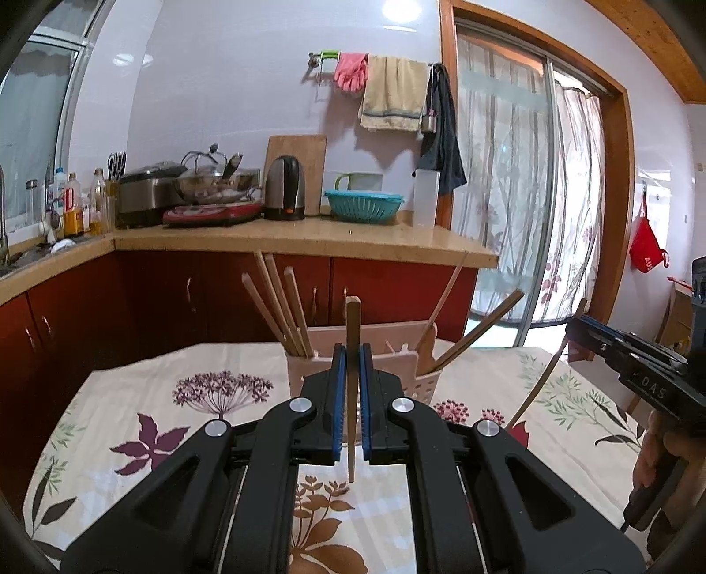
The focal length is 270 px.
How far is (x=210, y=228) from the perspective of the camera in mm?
718

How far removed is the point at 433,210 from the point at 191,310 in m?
0.851

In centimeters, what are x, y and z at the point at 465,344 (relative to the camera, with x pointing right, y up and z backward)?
(13.0, -6.8, -28.9)

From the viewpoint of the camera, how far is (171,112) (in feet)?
3.157

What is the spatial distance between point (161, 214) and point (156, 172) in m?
0.162

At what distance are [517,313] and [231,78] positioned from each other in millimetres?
2050

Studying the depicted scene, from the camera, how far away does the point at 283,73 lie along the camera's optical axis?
931 mm

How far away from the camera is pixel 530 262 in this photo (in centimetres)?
135.8

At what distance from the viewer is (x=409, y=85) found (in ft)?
2.887

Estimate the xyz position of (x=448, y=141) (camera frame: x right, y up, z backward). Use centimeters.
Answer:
(38.8, 57.9, -93.7)

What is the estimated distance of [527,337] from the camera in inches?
58.40

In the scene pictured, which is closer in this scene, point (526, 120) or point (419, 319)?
point (419, 319)

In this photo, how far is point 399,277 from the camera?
647mm

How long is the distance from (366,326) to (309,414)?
0.829 feet

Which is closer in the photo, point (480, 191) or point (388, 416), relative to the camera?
point (388, 416)

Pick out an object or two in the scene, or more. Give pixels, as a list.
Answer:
- basket (391, 368)
- chopstick (353, 389)
- counter (132, 424)

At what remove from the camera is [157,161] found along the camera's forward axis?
3.417ft

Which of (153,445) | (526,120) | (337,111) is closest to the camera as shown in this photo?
(153,445)
